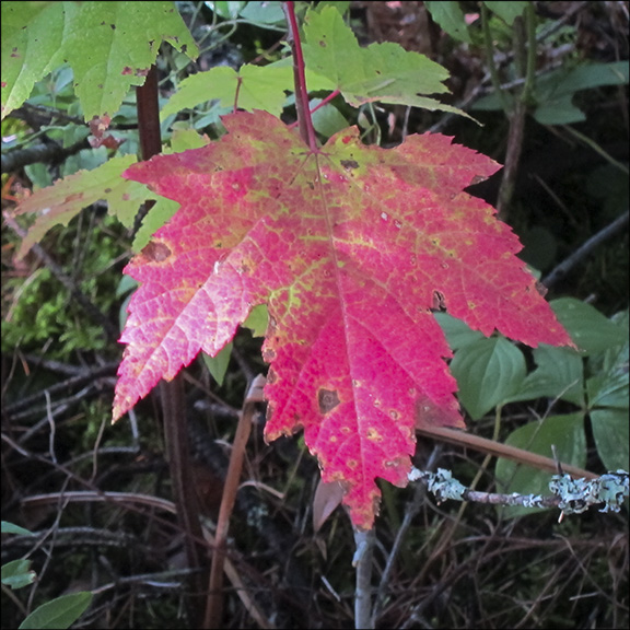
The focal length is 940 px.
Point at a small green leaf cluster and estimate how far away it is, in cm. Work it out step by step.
Pixel: (550, 383)
Edge pixels: (452, 361), (629, 411)
Size in pixels = sqrt((629 - 452)^2 + (411 - 361)^2) = 184 px
Physical size ≈ 5.5 cm
Distance from the camera = focal length * physical size / size in pixels = 940 * 5.5 / 184 = 28.1 cm
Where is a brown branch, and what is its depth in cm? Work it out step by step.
Pixel: (175, 385)
Edge pixels: (149, 70), (197, 626)
Size in pixels = sqrt((197 - 149)^2 + (626 - 70)^2) = 558 px
Physical size ≈ 15.7 cm
Distance from the camera = focal length * physical size / size in pixels = 940 * 15.7 / 558 = 26.4 cm
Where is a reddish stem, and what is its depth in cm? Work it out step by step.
Pixel: (321, 104)
Edge pixels: (289, 127), (340, 90)
Size in pixels = sqrt((340 - 289)^2 + (127 - 90)^2) = 63 px
Physical size ≈ 1.6 cm
Distance from the camera = focal length * physical size / size in pixels = 940 * 1.6 / 63 = 23.9 cm
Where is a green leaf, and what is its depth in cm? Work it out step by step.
Pixel: (249, 89)
Edge pixels: (171, 97), (328, 82)
Size in pixels = sqrt((328 - 171)^2 + (97 - 82)^2) = 158 px
Physical size ≈ 4.0 cm
Distance from the camera = focal length * physical size / size in pixels = 940 * 4.0 / 158 = 23.8 cm
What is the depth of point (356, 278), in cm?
19.7
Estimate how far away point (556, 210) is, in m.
0.386
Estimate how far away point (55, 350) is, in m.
0.384
